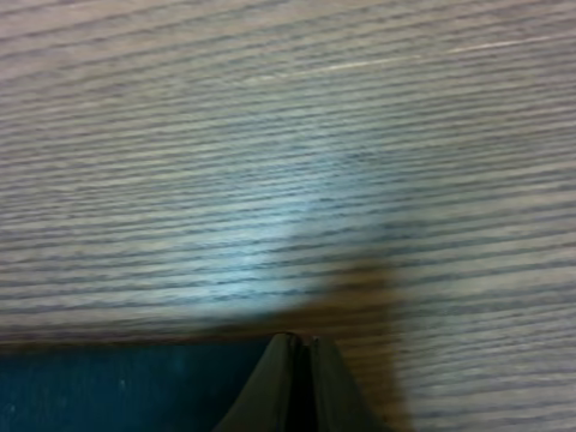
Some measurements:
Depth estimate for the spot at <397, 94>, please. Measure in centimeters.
approx. 13.5 centimeters
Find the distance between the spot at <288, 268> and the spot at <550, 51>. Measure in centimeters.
approx. 11.9 centimeters
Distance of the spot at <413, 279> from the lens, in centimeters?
approx. 12.5 centimeters
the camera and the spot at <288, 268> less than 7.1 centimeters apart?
no
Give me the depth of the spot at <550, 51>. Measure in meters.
approx. 0.133 meters
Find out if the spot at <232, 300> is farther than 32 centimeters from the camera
no
